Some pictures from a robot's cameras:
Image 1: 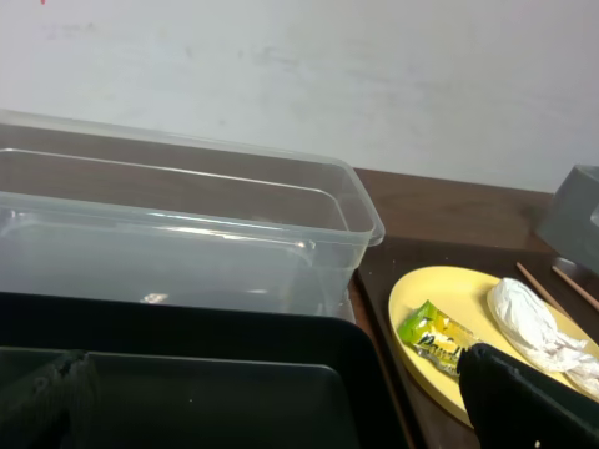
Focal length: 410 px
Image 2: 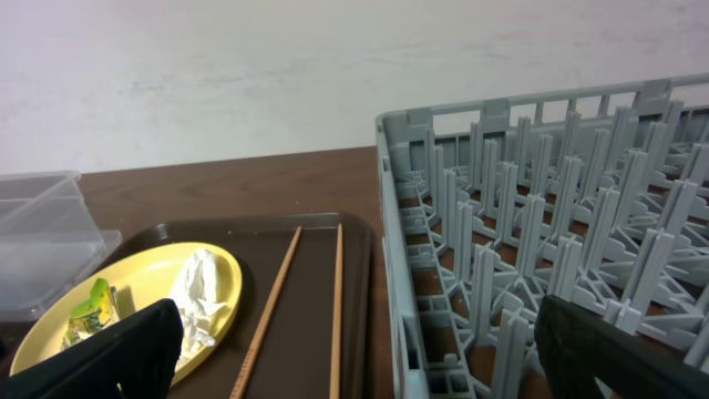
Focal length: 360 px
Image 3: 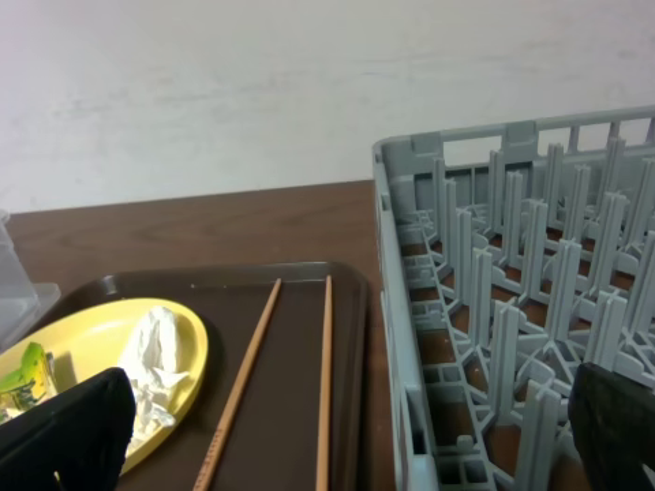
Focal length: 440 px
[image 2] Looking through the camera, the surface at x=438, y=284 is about 31.5 cm away.
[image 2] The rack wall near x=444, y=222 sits 34.8 cm from the camera.
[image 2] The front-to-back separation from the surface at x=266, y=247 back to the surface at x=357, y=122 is 19.1 cm.
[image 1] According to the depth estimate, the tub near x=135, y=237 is 26.3 cm from the camera.
